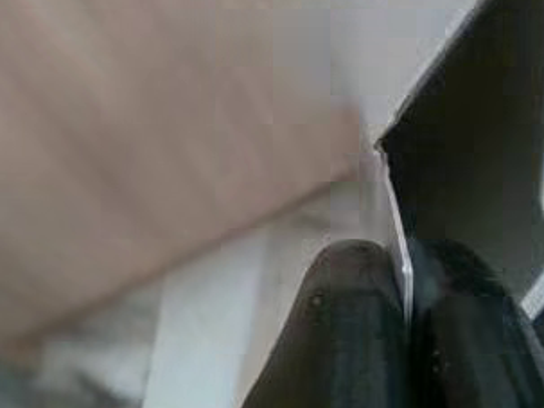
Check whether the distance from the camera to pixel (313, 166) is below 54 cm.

no

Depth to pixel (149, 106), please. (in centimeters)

58.7

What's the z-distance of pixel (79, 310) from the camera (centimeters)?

82.3

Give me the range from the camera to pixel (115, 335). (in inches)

33.5

